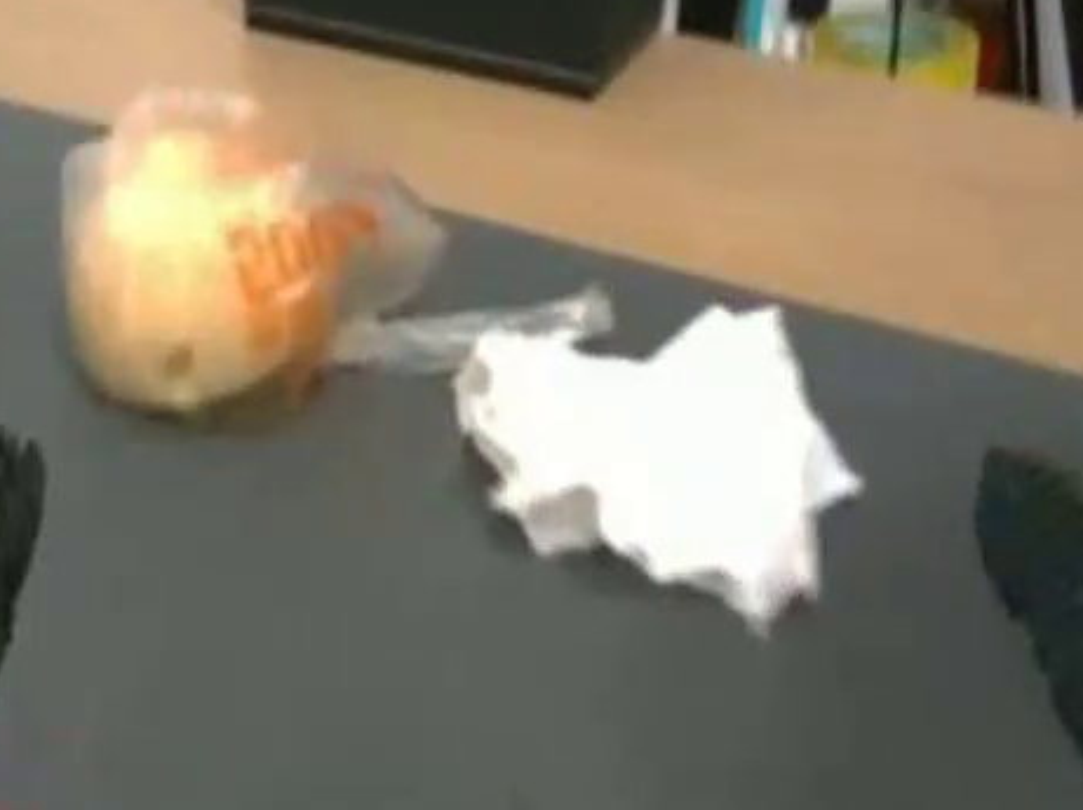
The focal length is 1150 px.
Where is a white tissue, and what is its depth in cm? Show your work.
Location: (694, 461)
Edges: (495, 497), (840, 457)
Apparent size = √((840 − 495)² + (497 − 457)²) = 347 px
True size ≈ 9.6 cm
Depth = focal length × true size / apparent size = 1150 × 9.6 / 347 = 31.8 cm
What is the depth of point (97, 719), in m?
0.25
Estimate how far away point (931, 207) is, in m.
0.45
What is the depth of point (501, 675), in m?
0.27
